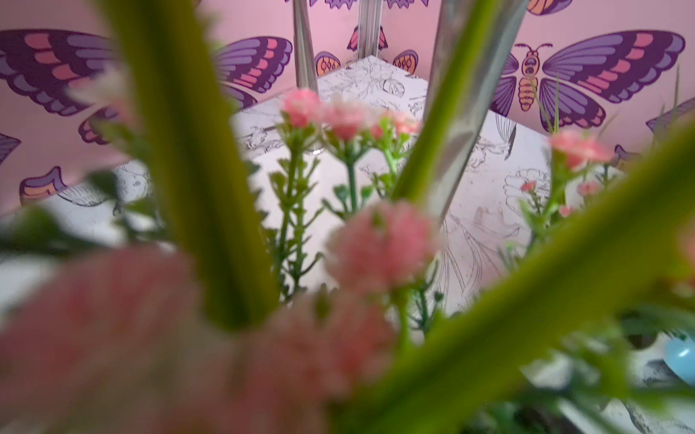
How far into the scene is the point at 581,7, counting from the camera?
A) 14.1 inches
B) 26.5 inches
A
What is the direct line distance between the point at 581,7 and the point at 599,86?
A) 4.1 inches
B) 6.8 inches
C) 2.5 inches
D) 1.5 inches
A
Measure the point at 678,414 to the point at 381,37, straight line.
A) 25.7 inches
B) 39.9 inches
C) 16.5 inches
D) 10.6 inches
A
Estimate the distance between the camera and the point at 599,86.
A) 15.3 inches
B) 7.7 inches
A
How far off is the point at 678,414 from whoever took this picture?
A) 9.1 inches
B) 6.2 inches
A
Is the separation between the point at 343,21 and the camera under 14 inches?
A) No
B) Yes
A
